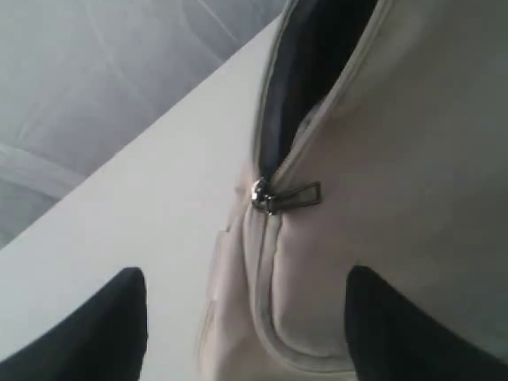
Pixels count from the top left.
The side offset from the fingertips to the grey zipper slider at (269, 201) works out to 1.3 centimeters to the right.
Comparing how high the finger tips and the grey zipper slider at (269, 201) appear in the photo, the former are lower.
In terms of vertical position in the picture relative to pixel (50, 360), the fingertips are further up.
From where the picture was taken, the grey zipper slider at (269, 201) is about 20.4 centimeters away.
